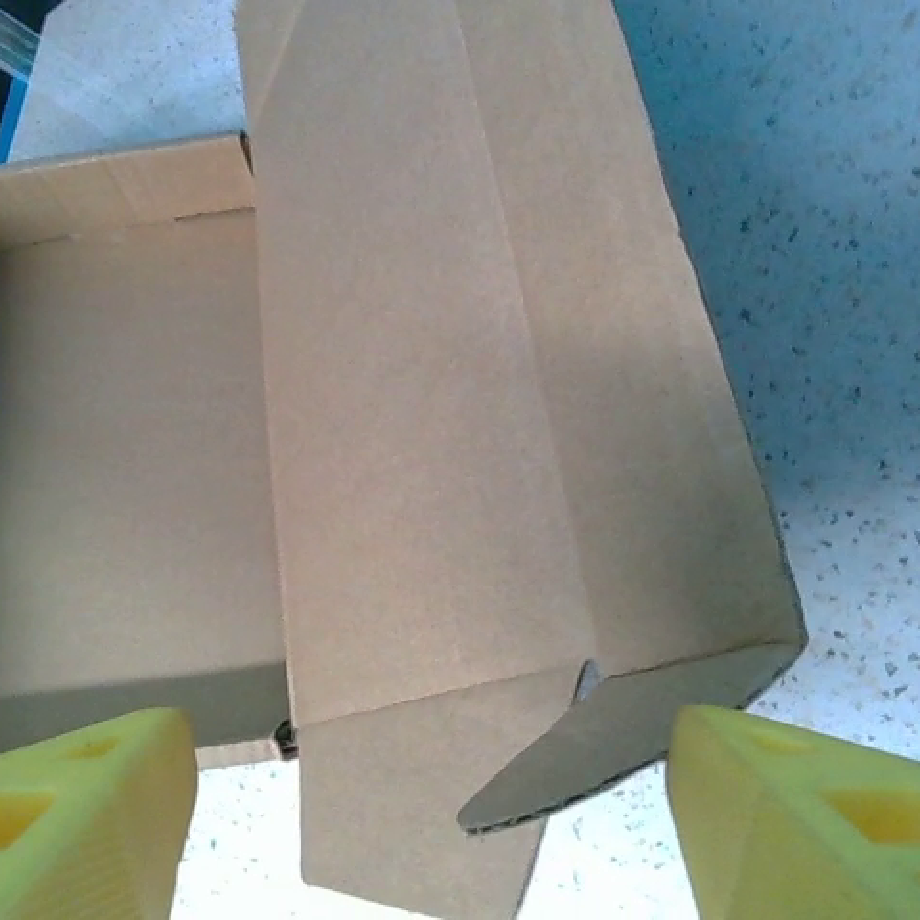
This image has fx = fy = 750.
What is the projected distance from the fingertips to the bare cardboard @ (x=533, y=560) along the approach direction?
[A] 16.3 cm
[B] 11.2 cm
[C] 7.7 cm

C

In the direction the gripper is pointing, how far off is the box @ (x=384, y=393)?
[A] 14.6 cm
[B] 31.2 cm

A

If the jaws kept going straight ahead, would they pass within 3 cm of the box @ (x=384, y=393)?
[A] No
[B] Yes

B

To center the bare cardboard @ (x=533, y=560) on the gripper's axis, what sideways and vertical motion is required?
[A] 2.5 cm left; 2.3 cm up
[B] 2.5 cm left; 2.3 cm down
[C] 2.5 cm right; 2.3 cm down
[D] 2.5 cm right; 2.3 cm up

C

